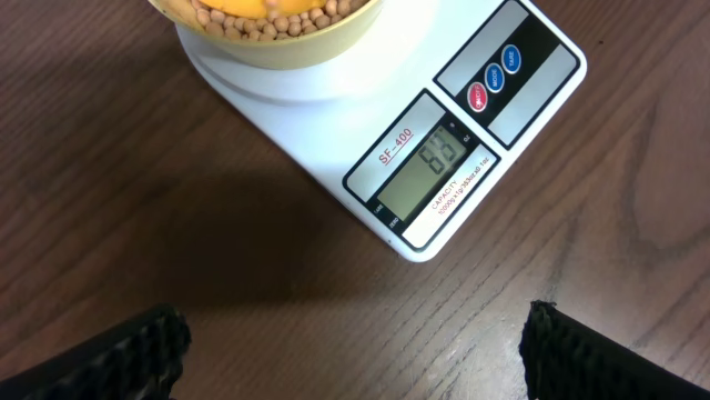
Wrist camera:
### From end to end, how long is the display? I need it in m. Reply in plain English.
The longest side of the display is approximately 0.050 m.

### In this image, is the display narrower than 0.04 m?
yes

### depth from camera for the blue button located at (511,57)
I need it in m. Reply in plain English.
The distance from the camera to the blue button located at (511,57) comes out to 0.192 m.

